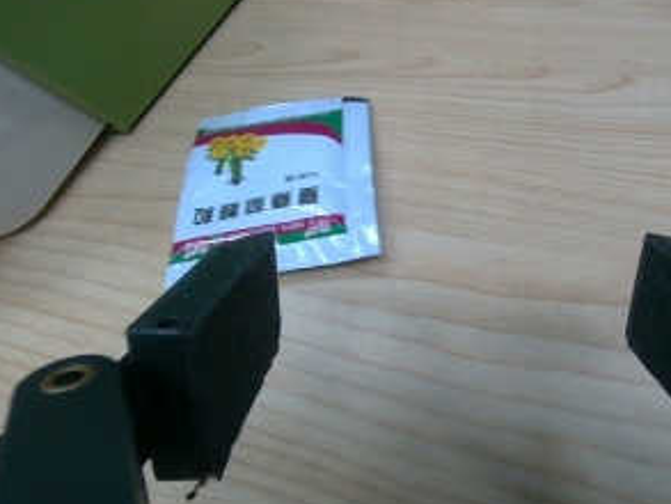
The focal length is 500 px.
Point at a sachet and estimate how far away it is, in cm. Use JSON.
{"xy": [275, 186], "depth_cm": 16.7}
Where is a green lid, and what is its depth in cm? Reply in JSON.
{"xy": [92, 24], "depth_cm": 17.7}
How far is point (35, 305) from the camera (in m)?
0.156
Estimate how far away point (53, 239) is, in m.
0.172
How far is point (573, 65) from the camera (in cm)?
21.1
